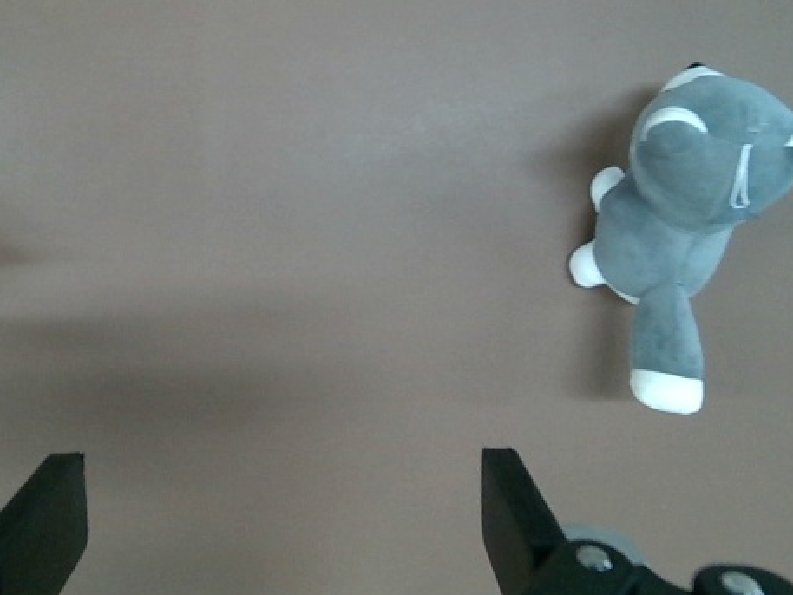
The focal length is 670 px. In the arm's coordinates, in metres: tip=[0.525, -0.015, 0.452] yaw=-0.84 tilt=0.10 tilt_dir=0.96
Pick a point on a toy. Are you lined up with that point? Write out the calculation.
Toy: pixel (719, 150)
Spot straight below the gripper: (323, 271)
Gap right in the image ≈ 0.281 m
Gap up in the image ≈ 0.099 m
Image right, in the arm's axes = (cos(yaw), sin(yaw)) = (cos(-0.84), sin(-0.84)) = (0.667, -0.745)
Image up, in the arm's axes = (-sin(yaw), cos(yaw)) = (0.745, 0.667)
Move = gap right × image right + gap up × image up = 0.281 × (0.667, -0.745) + 0.099 × (0.745, 0.667) = (0.261, -0.143) m
New position = tip + move = (0.525, -0.015) + (0.261, -0.143) = (0.786, -0.158) m
Distance to move = √(0.261² + (-0.143)²) = 0.298 m
Lined up (within 0.02 m)? 0.298 ≥ 0.02, so no
